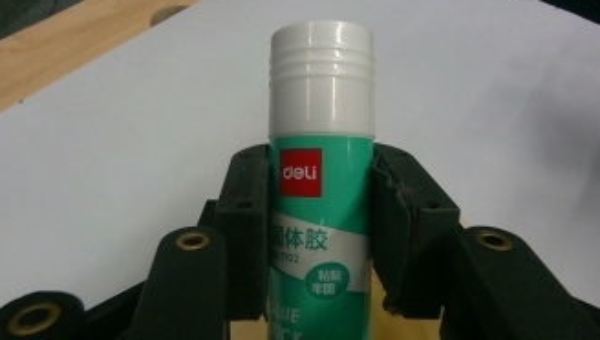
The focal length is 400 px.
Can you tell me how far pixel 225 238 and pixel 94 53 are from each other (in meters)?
0.312

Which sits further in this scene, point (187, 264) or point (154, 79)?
point (154, 79)

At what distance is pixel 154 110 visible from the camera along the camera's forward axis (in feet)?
0.874

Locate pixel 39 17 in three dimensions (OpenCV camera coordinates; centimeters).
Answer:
(-86.6, -50.8, 126.4)

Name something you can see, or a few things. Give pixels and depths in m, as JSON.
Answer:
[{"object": "glue stick", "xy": [321, 178], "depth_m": 0.090}]

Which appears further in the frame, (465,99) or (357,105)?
(465,99)

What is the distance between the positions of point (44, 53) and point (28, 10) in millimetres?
1274

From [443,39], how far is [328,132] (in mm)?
309

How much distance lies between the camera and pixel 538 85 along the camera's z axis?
328mm

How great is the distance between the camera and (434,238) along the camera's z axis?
0.074m

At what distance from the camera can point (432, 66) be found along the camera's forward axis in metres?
0.328

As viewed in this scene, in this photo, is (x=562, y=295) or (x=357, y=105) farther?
(x=357, y=105)

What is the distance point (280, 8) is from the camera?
1.153ft

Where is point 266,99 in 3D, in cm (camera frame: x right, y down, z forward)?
(-2.5, -5.1, 28.5)

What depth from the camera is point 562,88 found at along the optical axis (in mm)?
329

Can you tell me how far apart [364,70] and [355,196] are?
28 millimetres

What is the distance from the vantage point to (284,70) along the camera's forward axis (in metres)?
0.087

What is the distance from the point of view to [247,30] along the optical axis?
1.076 ft
